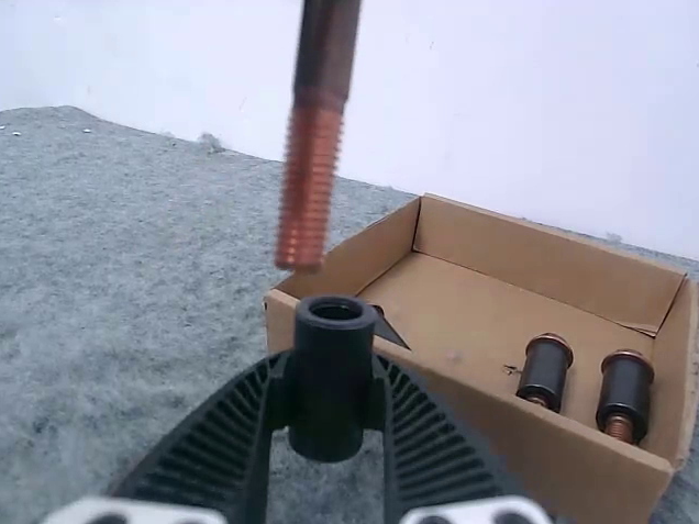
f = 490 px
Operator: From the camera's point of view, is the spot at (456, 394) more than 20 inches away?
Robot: No
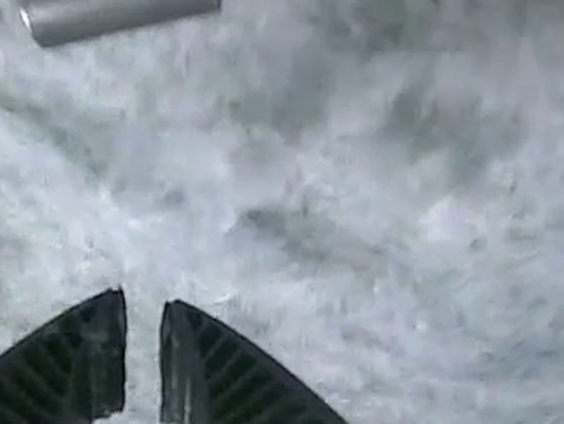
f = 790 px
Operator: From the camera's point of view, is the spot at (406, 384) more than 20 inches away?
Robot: No
